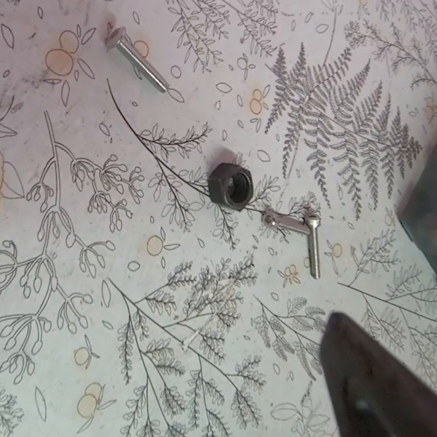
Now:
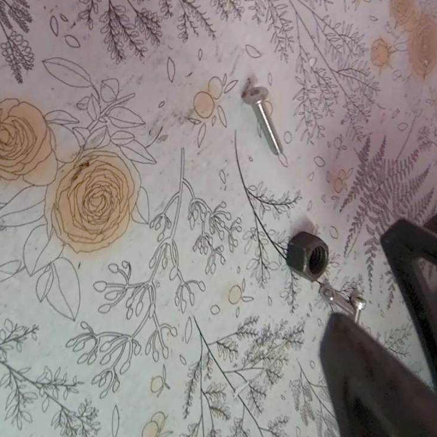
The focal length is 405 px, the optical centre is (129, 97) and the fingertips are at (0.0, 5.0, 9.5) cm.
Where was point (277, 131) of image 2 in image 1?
[158, 69]
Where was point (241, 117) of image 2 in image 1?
[111, 64]
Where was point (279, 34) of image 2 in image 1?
out of view
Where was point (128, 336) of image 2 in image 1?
[32, 314]
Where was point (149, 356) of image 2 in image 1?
[64, 330]
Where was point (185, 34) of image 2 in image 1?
out of view
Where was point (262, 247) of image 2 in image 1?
[175, 190]
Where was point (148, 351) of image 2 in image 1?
[62, 325]
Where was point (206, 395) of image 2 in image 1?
[147, 355]
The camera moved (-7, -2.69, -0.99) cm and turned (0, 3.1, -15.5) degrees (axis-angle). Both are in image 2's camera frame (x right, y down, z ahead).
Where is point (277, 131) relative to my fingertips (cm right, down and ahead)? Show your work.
Same point in image 1: (158, 69)
Lens distortion: small
Corrected for the turn = (158, 69) rotated by (0, -3.1, 15.5) degrees = (143, 75)
Parallax in x = 143 − 277 = -134 px
Pixels from centre = 143 − 129 = 14 px
Depth = (focal length × move right − pixels from centre × move ahead) / parallax = (405 × (-7) − 14 × (-0.99)) / (-134) = (-2835 − (-13.86)) / (-134) = -2821.14 / (-134) = 21.1 cm
Right of the camera = (x − centre x) × depth / focal length = (277 − 129) × 21.1 / 405 = 7.7 cm
Down from the camera = (y − centre y) × depth / focal length = (131 − 97) × 21.1 / 405 = 1.8 cm
Offset = (right, down, depth) − fingertips = (7.7, 1.8, 21.1) − (0.0, 5.0, 9.5) = (7.7, -3.2, 11.6) cm
Between the fingers? no
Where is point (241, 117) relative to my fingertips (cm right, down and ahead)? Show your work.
Same point in image 1: (111, 64)
Lens distortion: small
Corrected for the turn = (111, 64) rotated by (0, -3.1, 15.5) degrees = (99, 57)
Parallax in x = 99 − 241 = -142 px
Pixels from centre = 99 − 129 = -30 px
Depth = (focal length × move right − pixels from centre × move ahead) / parallax = (405 × (-7) − (-30) × (-0.99)) / (-142) = (-2835 − 29.7) / (-142) = -2864.7 / (-142) = 20.2 cm
Right of the camera = (x − centre x) × depth / focal length = (241 − 129) × 20.2 / 405 = 5.6 cm
Down from the camera = (y − centre y) × depth / focal length = (117 − 97) × 20.2 / 405 = 1.0 cm
Offset = (right, down, depth) − fingertips = (5.6, 1.0, 20.2) − (0.0, 5.0, 9.5) = (5.6, -4.0, 10.7) cm
Between the fingers? no
